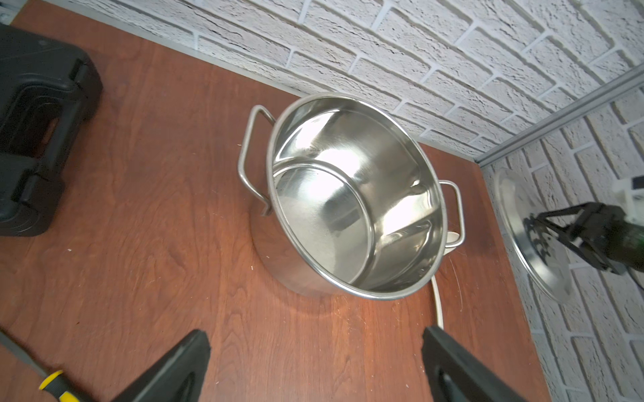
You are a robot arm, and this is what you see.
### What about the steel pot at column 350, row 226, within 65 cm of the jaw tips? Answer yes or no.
Yes.

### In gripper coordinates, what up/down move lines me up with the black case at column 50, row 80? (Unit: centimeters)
Up by 9.3 cm.

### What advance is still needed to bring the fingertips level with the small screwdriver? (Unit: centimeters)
6.1 cm.

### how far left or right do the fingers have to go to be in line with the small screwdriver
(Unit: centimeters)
Left by 25.9 cm.

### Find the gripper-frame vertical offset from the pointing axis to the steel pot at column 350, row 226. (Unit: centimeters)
Down by 14.3 cm.

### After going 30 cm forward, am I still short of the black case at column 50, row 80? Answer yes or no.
No.

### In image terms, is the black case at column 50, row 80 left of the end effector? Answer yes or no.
Yes.

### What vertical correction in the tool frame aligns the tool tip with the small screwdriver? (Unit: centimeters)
Down by 15.9 cm.

